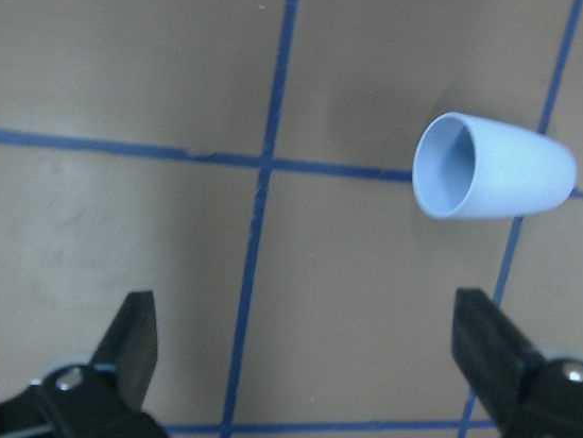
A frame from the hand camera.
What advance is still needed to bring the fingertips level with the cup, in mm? 197 millimetres.
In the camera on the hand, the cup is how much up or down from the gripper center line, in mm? 9 millimetres up.
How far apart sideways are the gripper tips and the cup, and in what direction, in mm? 132 millimetres right.
